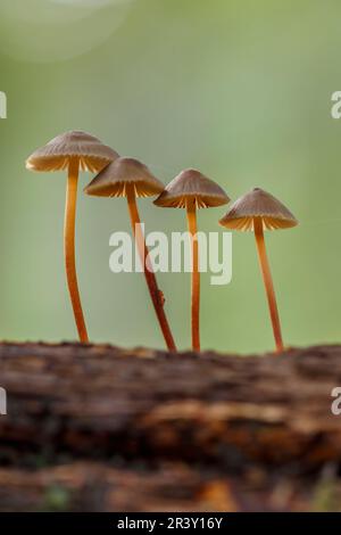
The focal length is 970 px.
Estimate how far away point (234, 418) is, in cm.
16.9
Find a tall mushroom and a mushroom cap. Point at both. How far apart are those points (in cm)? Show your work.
Tall mushroom: at (72, 161), depth ≈ 26.1 cm
Mushroom cap: at (72, 150), depth ≈ 24.9 cm
Gap across the image ≈ 0.2 cm
Depth gap = 26.1 − 24.9 = 1.2 cm
Distance = √(gap across the image² + depth gap²) = √(0.2² + 1.2²) = 1.2 cm
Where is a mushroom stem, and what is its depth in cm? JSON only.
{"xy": [71, 248], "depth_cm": 25.6}
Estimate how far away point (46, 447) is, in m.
0.171
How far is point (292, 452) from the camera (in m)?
0.165
